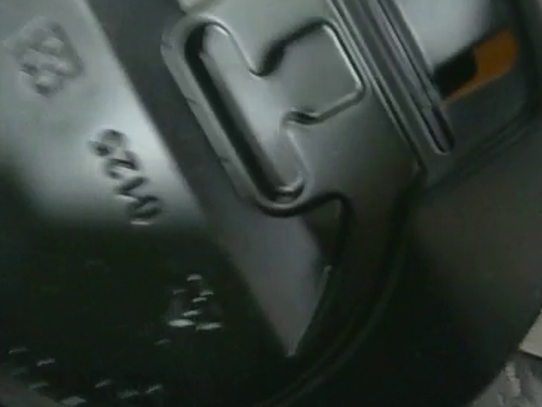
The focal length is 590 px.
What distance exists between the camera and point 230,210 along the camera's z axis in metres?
0.064

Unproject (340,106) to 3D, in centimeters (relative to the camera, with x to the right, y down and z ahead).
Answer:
(0.7, -1.0, 6.1)

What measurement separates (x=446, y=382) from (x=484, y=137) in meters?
0.027

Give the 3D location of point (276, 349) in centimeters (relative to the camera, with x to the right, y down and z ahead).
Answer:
(0.1, 1.6, 6.7)

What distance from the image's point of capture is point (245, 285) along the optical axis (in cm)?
6.5

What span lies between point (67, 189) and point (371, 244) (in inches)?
1.36

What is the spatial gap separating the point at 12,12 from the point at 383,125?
0.042 m

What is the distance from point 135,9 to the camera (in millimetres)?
61

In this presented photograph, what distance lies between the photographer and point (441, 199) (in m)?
0.062

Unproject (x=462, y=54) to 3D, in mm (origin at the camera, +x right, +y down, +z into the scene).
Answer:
(19, -15, 59)

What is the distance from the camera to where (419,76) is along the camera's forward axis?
0.059 metres

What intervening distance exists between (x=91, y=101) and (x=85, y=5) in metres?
0.010

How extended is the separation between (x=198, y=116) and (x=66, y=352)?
33mm

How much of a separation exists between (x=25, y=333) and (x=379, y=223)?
0.044 meters

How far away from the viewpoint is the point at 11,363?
0.071 m

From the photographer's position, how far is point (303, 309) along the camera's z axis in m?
0.066

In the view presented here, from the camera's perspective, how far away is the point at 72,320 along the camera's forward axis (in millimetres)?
69

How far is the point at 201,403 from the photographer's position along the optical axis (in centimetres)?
6.9
